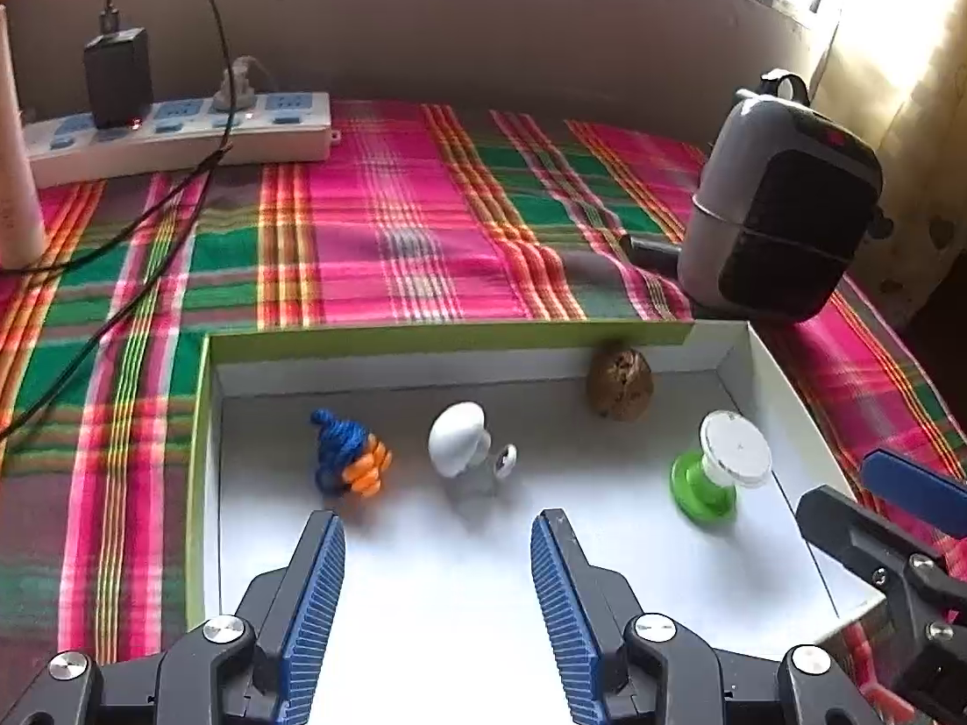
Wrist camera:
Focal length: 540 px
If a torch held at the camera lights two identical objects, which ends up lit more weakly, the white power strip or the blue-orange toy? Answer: The white power strip.
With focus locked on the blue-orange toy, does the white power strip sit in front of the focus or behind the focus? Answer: Behind the focus.
